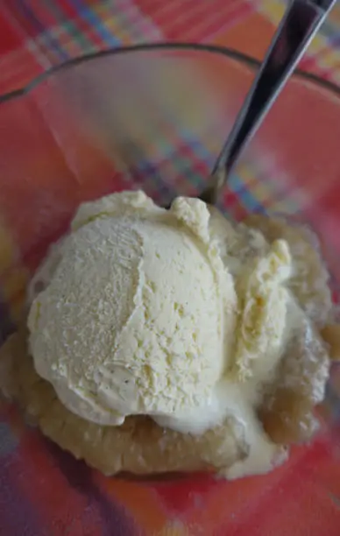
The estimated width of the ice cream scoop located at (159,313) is 6.5 centimetres.
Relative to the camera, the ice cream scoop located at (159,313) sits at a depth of 22.9 centimetres.
